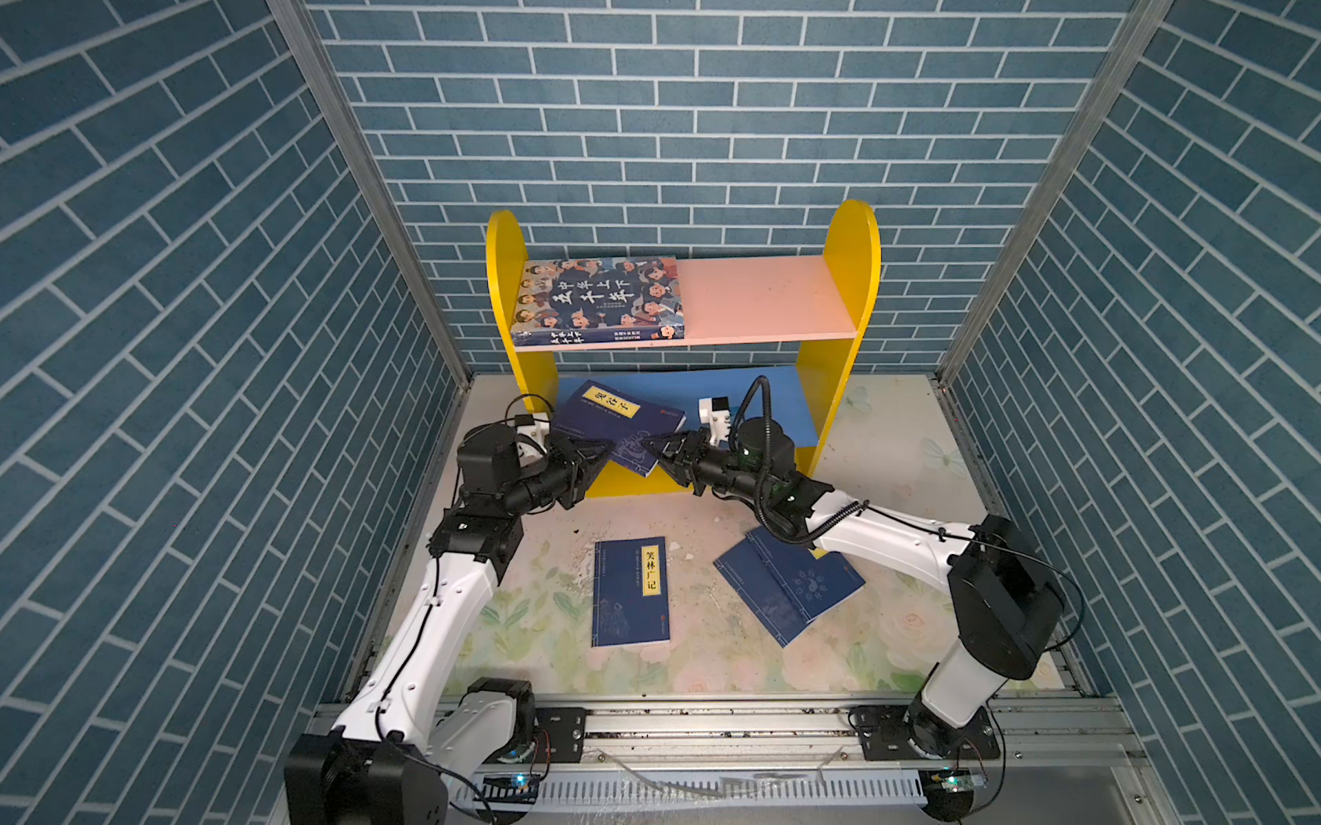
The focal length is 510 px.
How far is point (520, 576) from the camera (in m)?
0.916
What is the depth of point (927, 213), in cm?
96.9
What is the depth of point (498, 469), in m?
0.583
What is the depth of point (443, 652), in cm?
46.6
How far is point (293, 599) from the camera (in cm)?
72.9
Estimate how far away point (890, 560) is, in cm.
55.1
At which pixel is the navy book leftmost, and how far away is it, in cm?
(631, 606), 86.8 cm
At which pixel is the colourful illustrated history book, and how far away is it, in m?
(561, 302), 0.732 m
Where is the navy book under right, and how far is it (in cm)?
(744, 565), 92.1 cm
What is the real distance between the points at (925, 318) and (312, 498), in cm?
123.6
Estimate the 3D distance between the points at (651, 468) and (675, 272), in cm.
30.5
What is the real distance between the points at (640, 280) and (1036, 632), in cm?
64.2
